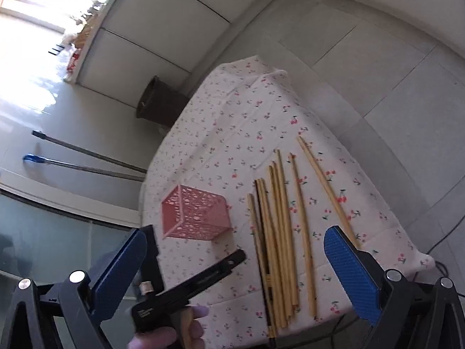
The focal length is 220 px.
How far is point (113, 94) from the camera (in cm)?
119.7
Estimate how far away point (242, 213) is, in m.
0.374
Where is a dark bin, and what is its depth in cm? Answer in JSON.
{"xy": [160, 104], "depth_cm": 107.7}
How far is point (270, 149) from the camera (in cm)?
36.9
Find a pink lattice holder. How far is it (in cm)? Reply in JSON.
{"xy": [192, 214], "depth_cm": 33.9}
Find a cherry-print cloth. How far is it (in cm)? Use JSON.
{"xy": [245, 111], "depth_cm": 44.9}
